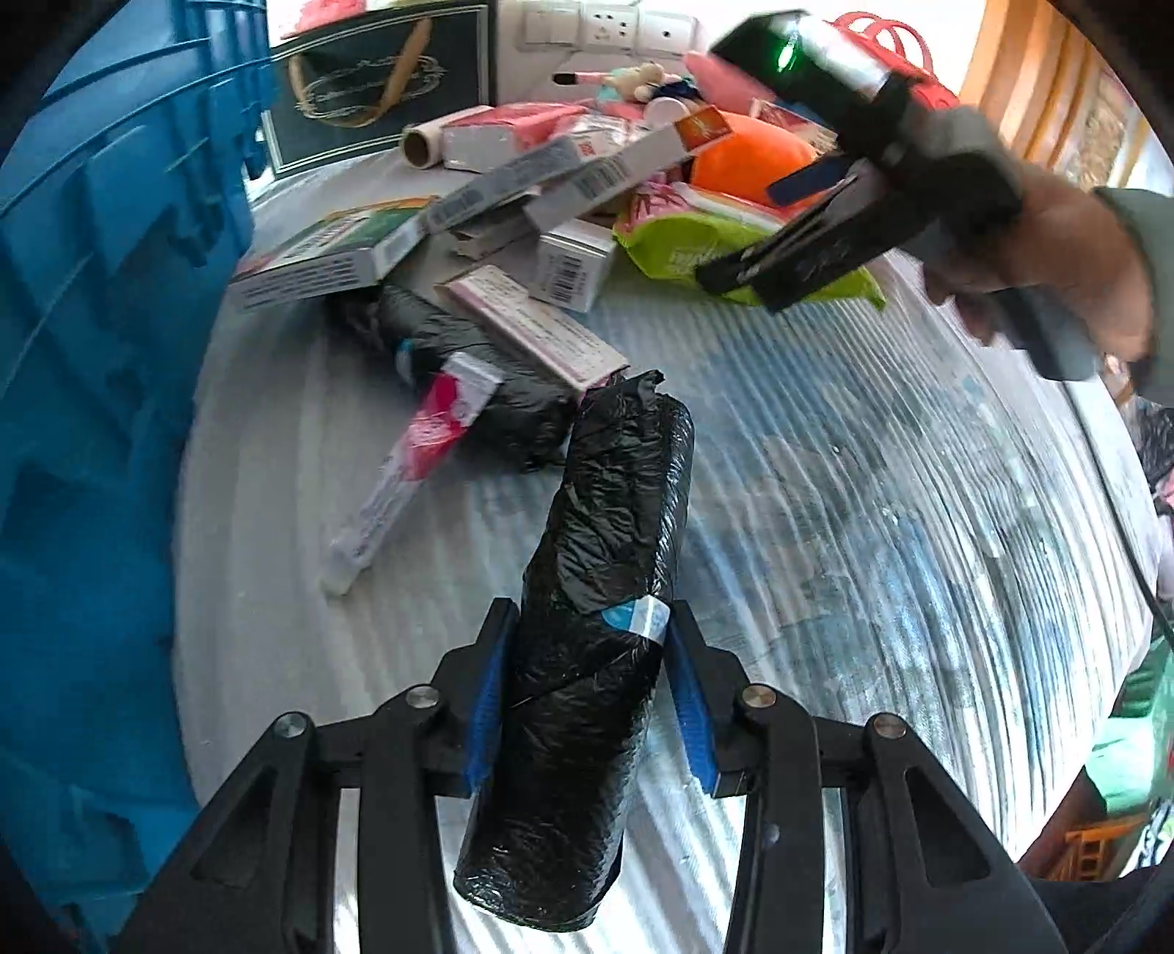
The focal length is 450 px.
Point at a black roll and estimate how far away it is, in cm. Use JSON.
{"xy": [595, 624], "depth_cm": 10.4}
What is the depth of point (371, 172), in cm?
31.1
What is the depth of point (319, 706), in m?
0.12
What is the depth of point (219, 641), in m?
0.12
